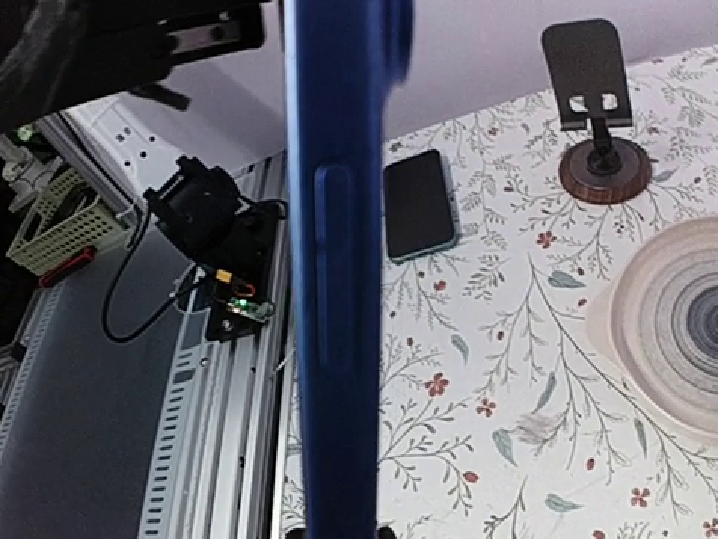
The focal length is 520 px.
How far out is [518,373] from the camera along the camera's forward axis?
37.2 centimetres

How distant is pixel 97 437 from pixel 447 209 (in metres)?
0.463

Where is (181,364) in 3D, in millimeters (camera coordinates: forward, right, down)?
(533, -193, 104)

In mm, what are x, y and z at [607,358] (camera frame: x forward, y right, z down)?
(322, 171, 60)

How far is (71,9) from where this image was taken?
8.2cm

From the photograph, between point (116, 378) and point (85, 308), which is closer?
point (116, 378)

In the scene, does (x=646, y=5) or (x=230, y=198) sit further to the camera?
(x=646, y=5)

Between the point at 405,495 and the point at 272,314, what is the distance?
242 millimetres

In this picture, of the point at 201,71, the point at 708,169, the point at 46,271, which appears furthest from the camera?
the point at 46,271

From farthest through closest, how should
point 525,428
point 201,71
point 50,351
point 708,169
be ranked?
point 50,351
point 201,71
point 708,169
point 525,428

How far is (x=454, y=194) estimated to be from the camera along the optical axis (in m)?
0.527

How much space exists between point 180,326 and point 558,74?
0.483 m

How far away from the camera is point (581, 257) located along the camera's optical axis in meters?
0.412

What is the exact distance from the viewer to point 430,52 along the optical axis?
0.620 meters

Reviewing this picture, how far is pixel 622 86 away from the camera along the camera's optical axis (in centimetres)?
38.7

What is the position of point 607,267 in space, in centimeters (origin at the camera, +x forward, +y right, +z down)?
(39.4, 20.6, -0.2)

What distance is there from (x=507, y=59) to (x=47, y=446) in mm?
781

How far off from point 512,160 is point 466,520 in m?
0.360

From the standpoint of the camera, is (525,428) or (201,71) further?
(201,71)

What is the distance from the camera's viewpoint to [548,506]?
0.299 meters

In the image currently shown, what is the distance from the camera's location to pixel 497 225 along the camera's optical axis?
474 mm

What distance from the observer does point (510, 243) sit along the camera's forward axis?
454mm

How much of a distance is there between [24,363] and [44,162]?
0.746 metres
